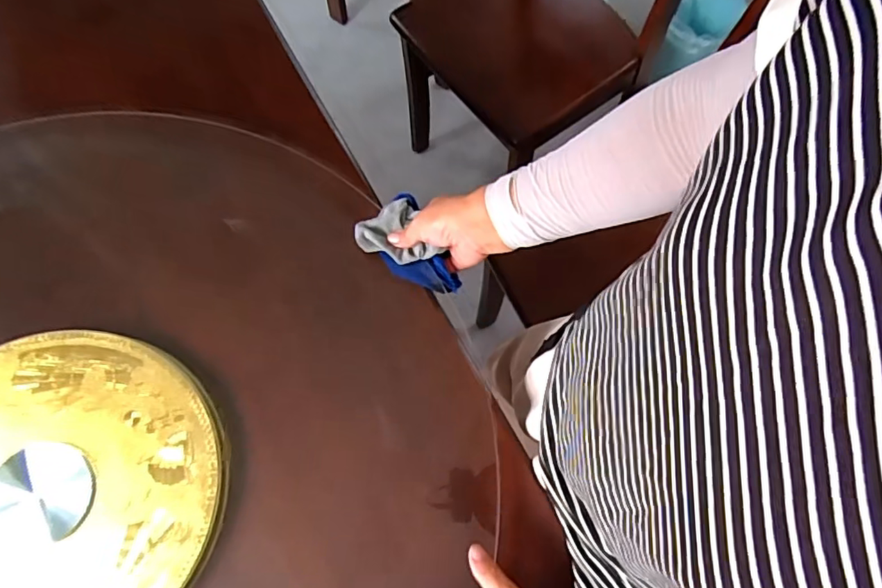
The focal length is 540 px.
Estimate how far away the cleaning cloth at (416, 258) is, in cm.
60.5
